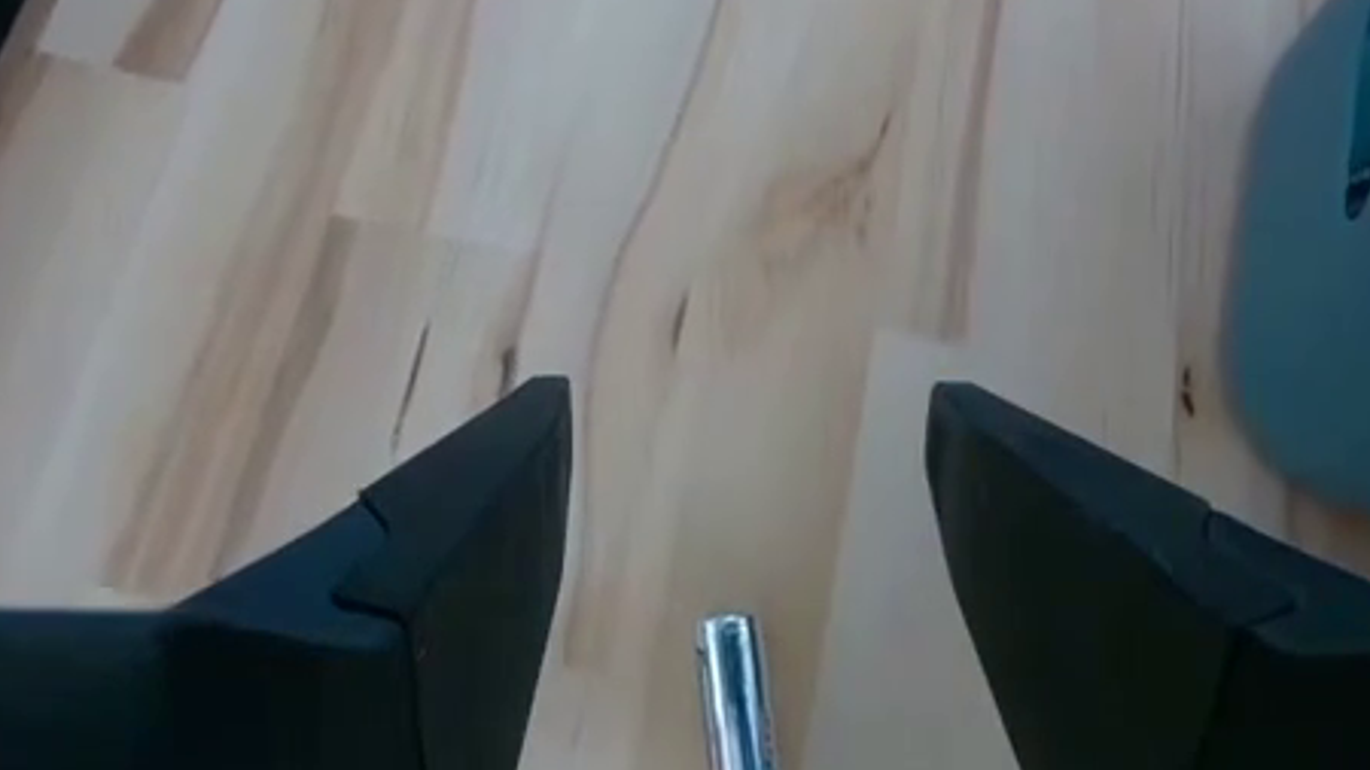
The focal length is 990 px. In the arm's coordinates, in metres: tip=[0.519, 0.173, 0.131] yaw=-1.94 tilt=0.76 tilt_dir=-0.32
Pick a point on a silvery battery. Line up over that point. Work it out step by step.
Silvery battery: pixel (732, 701)
Where the gripper would land: (743, 564)
Error right in the image ~ -0.003 m
Error up in the image ~ -0.027 m
Image right, in the arm's axes = (cos(yaw), sin(yaw)) = (cos(-1.94), sin(-1.94)) = (-0.361, -0.933)
Image up, in the arm's axes = (-sin(yaw), cos(yaw)) = (0.933, -0.361)
Move = error right * image right + error up * image up = -0.003 * (-0.361, -0.933) + (-0.027) * (0.933, -0.361) = (-0.024, 0.013) m
New position = tip + move = (0.519, 0.173) + (-0.024, 0.013) = (0.495, 0.186) m
Length of the move = sqrt((-0.024)**2 + 0.013**2) = 0.027 m
Lined up before the move (within 0.02 m)? 0.027 >= 0.02, so no
